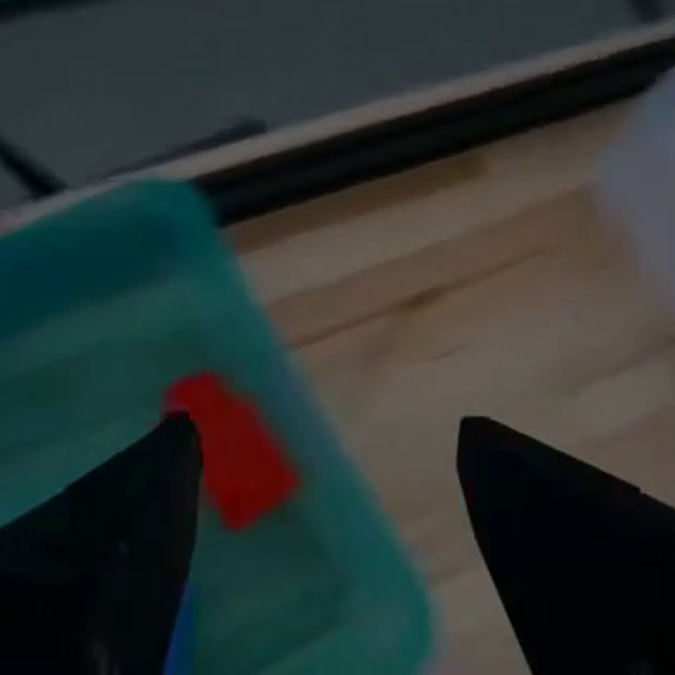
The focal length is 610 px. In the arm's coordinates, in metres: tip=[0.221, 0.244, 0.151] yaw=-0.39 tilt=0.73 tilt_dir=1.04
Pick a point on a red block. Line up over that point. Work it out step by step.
Red block: at (227, 447)
Going straight down, the gripper lands at: (264, 522)
Offset right in the picture ≈ -0.017 m
Offset up in the picture ≈ 0.023 m
Picture right, in the arm's axes = (cos(yaw), sin(yaw)) = (cos(-0.39), sin(-0.39)) = (0.925, -0.380)
Picture up, in the arm's axes = (-sin(yaw), cos(yaw)) = (0.380, 0.925)
Move = offset right × picture right + offset up × picture up = -0.017 × (0.925, -0.380) + 0.023 × (0.380, 0.925) = (-0.007, 0.028) m
Target = tip + move = (0.221, 0.244) + (-0.007, 0.028) = (0.214, 0.272) m
Length of the move = √((-0.007)² + 0.028²) = 0.029 m
Lined up before the move (within 0.02 m)? 0.029 ≥ 0.02, so no
